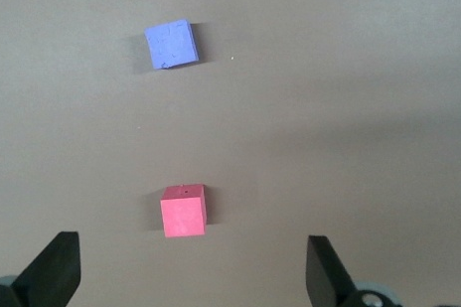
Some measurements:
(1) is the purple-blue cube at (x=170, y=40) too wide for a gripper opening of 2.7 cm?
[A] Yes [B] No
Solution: [A]
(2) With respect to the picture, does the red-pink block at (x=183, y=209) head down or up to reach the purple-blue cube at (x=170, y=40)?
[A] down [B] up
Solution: [B]
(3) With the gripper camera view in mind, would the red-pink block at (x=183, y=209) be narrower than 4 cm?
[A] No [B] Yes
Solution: [A]
